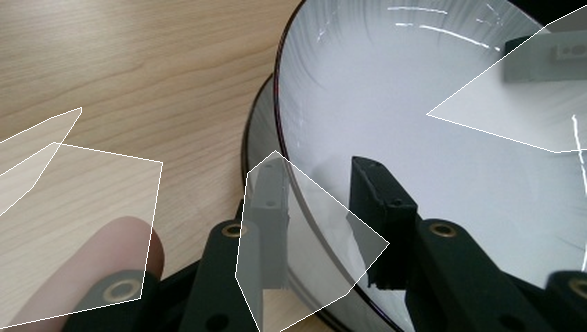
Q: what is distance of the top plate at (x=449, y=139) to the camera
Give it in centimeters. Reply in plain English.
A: Roughly 16.6 cm.
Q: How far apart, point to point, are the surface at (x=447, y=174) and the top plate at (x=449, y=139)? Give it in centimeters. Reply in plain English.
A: I get 2.2 cm.
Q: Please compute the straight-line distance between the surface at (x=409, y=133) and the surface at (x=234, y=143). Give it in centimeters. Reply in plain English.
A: It comes to 9.8 cm.
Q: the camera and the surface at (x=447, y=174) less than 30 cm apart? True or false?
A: True
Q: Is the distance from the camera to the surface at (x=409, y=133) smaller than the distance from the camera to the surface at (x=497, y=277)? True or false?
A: False
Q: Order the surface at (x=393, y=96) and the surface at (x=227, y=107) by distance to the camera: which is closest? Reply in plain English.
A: The closer one is the surface at (x=393, y=96).
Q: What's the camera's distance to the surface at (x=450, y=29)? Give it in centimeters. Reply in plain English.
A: About 18.0 cm.
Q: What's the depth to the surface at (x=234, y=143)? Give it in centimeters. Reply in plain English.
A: 17.9 cm from the camera.
